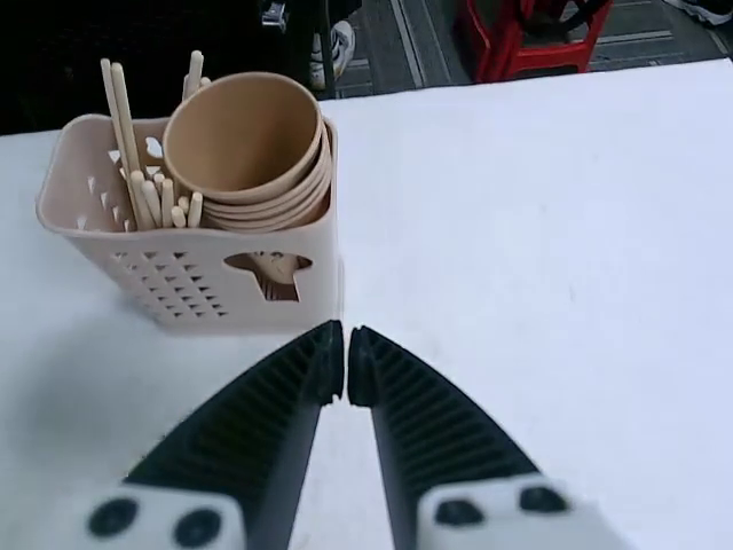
distance the surface at (x=573, y=130) to the paper cups at (x=239, y=138): 34 cm
distance from camera to the surface at (x=573, y=130): 49 cm
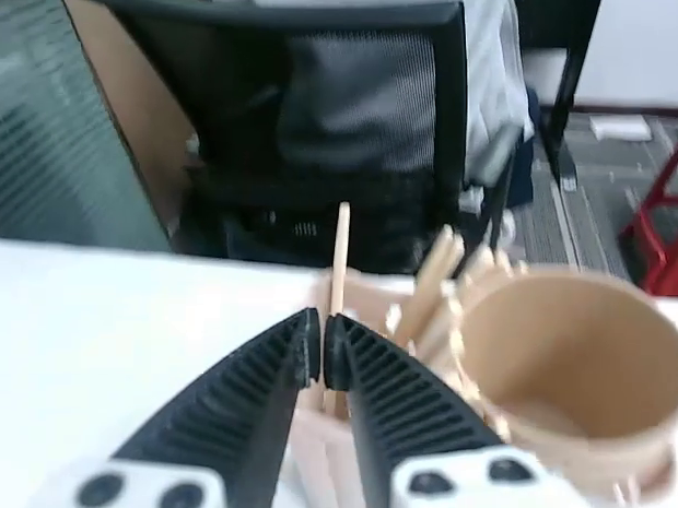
distance the paper cup at (x=561, y=351) to the surface at (x=343, y=363): 12 cm
distance from camera to the paper cup at (x=561, y=351): 20 cm
